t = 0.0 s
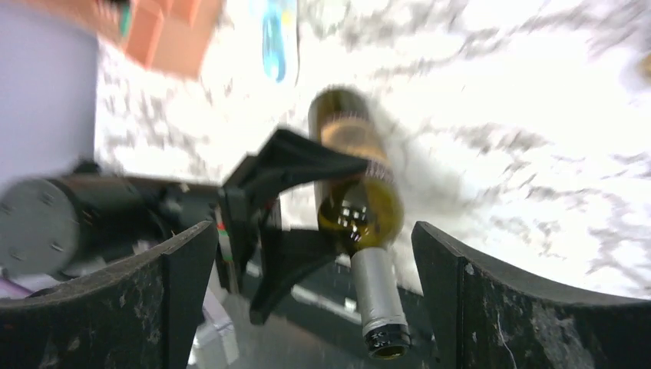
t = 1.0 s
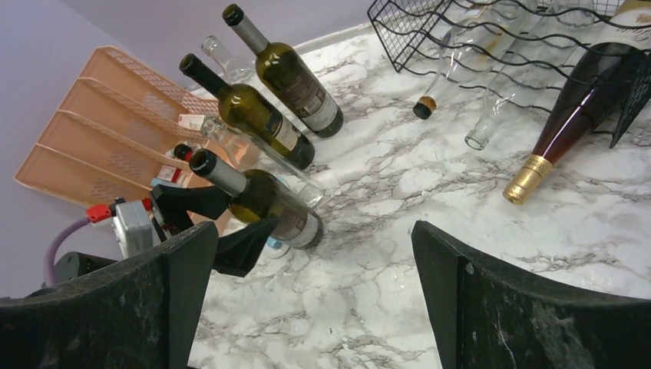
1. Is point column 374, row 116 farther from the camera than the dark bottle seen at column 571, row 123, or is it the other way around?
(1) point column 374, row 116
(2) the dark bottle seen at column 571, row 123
1
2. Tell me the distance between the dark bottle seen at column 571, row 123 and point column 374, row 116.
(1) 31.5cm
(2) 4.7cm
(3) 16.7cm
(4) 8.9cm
1
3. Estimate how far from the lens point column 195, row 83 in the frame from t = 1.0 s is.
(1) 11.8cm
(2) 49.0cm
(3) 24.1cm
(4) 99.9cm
4
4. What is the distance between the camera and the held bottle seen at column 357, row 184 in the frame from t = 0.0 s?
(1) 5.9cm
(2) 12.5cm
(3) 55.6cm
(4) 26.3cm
4
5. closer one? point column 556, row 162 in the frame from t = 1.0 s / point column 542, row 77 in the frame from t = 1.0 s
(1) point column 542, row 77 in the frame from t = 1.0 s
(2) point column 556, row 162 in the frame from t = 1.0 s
2
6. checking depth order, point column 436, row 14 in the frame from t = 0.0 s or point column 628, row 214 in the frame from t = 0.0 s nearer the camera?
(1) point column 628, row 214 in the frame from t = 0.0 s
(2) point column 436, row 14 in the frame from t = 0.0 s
1
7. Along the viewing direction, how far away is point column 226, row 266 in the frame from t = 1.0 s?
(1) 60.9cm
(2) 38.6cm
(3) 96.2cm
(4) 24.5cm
2
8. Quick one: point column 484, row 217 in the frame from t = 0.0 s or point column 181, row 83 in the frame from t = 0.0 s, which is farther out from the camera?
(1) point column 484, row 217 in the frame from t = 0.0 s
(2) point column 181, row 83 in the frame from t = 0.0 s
2
